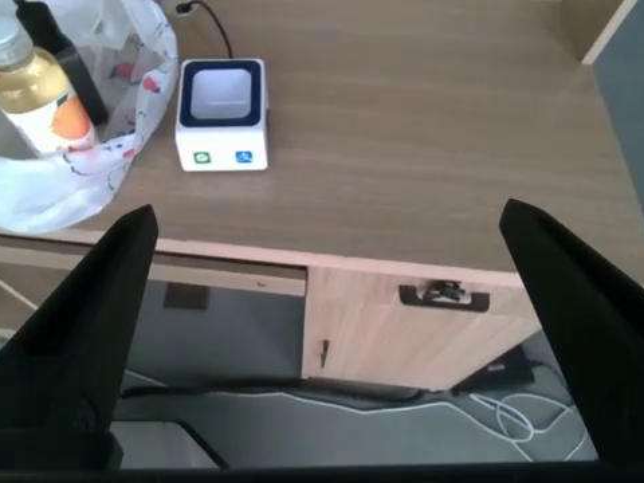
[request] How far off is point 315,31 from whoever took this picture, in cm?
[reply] approx. 61 cm
